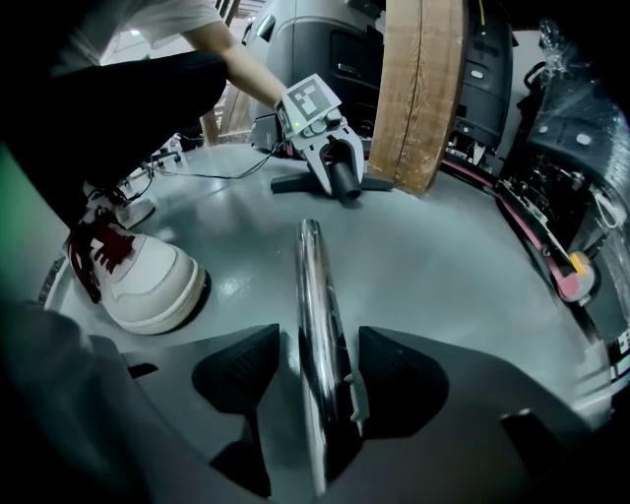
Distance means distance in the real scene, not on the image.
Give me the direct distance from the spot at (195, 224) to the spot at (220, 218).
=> 2.0 inches
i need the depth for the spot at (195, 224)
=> 8.5 inches
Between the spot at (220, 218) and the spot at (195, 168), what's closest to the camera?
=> the spot at (220, 218)
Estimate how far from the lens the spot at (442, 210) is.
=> 10.7 inches
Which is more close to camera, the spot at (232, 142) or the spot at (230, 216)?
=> the spot at (230, 216)
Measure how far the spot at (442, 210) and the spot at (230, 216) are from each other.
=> 17.2 inches
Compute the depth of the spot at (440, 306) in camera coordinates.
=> 5.1 inches
